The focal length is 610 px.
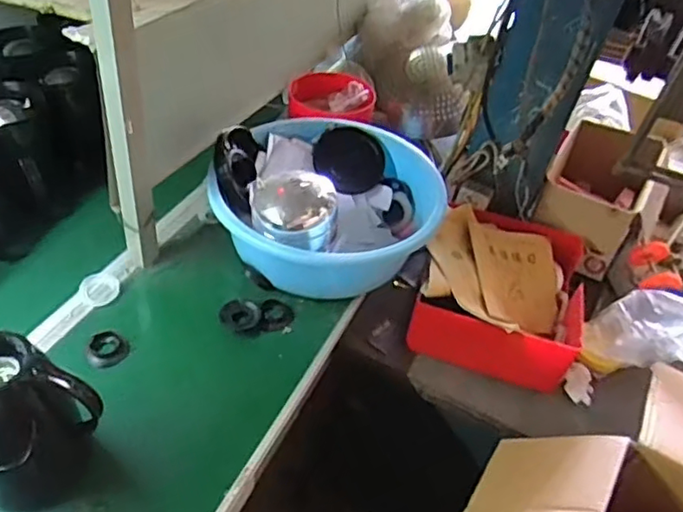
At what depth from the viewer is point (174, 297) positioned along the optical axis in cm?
98.3

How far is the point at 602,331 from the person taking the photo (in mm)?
1211

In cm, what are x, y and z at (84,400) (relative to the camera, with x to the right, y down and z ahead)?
(-27.7, 15.5, 64.2)

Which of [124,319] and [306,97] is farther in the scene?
[306,97]

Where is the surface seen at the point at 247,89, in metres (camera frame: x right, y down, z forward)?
(-0.196, -0.346, 1.260)

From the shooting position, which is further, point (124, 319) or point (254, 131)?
point (254, 131)

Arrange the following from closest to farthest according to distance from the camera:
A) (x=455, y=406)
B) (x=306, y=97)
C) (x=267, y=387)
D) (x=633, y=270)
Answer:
1. (x=267, y=387)
2. (x=455, y=406)
3. (x=306, y=97)
4. (x=633, y=270)

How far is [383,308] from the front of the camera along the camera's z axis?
4.018 feet

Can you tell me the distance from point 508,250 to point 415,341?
285 mm

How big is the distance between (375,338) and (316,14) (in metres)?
0.650

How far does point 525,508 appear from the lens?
898 mm

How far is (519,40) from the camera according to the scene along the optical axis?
0.928 m

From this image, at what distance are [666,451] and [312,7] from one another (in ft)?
3.222

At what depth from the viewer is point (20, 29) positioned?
106.7cm

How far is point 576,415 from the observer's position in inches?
45.86

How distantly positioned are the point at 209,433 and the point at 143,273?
306 millimetres

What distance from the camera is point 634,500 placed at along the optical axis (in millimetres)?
1046

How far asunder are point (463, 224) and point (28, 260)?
77.4 centimetres

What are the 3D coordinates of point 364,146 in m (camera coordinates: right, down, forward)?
(0.042, -0.200, 1.123)

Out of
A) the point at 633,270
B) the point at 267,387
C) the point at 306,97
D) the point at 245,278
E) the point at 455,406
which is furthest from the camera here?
the point at 633,270

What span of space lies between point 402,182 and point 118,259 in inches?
20.24

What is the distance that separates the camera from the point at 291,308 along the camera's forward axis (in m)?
1.000
